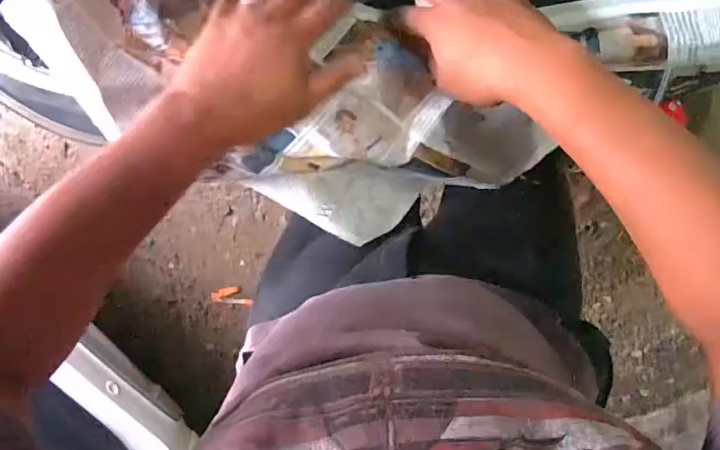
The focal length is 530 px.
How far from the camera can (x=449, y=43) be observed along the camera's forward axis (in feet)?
1.233

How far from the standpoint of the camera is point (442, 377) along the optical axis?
27.3cm

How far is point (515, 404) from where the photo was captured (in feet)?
0.819

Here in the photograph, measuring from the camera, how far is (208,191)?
1644mm

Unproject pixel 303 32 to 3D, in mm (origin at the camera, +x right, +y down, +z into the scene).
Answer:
(-44, -149, 387)

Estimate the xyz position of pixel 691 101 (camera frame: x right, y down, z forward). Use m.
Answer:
(0.664, -0.244, 0.883)

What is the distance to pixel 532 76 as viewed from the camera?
33.1cm

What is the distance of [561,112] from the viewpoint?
321 millimetres

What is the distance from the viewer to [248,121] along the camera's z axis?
1.193ft

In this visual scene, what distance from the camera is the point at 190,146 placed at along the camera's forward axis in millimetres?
343

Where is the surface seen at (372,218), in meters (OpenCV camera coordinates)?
(0.015, -0.008, 0.618)

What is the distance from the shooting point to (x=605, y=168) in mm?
312
